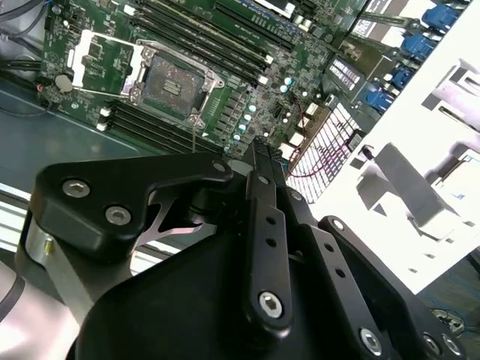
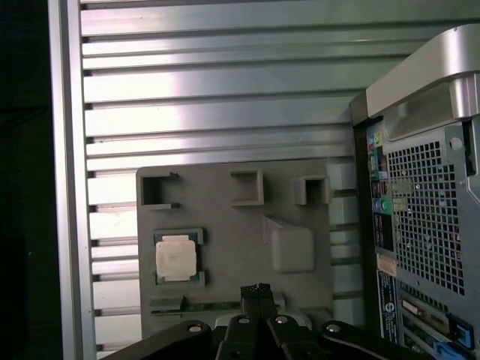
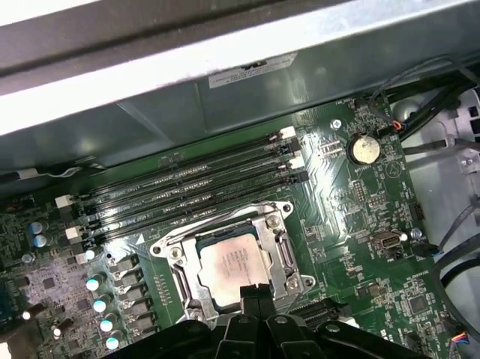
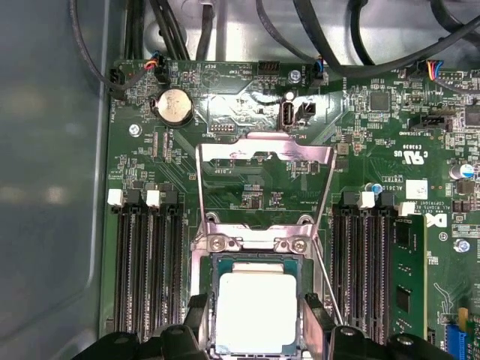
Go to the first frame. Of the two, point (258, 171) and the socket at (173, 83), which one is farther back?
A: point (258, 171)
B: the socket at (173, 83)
B
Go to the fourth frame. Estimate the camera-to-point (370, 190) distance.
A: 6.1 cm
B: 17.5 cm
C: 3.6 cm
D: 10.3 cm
B
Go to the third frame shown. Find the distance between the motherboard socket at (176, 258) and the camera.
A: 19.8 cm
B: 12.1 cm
A
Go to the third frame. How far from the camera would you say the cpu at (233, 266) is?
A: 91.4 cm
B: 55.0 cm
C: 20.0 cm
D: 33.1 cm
C
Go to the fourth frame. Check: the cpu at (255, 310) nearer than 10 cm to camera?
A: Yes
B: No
B
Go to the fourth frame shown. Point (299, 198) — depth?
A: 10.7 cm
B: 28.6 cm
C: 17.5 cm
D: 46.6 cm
C
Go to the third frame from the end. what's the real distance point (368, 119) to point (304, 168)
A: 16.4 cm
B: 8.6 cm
B
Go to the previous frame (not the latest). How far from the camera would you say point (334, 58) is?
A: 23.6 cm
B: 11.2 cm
B
